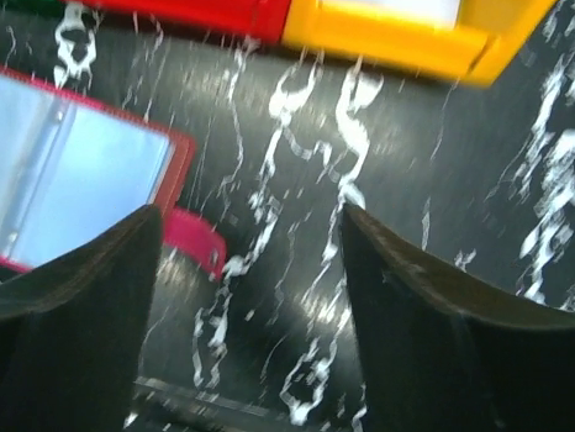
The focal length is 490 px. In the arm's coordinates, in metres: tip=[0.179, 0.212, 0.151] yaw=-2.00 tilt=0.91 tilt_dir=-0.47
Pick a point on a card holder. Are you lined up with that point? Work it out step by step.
Card holder: pixel (9, 168)
Going straight down, the gripper lands at: (238, 198)
Offset right in the image ≈ -0.128 m
Offset up in the image ≈ 0.017 m
Image right, in the arm's axes = (cos(yaw), sin(yaw)) = (cos(-2.00), sin(-2.00)) = (-0.416, -0.909)
Image up, in the arm's axes = (-sin(yaw), cos(yaw)) = (0.909, -0.416)
Move = offset right × image right + offset up × image up = -0.128 × (-0.416, -0.909) + 0.017 × (0.909, -0.416) = (0.069, 0.109) m
Goal = tip + move = (0.179, 0.212) + (0.069, 0.109) = (0.248, 0.321) m
Distance to move = √(0.069² + 0.109²) = 0.129 m
Lined up (within 0.02 m)? 0.129 ≥ 0.02, so no
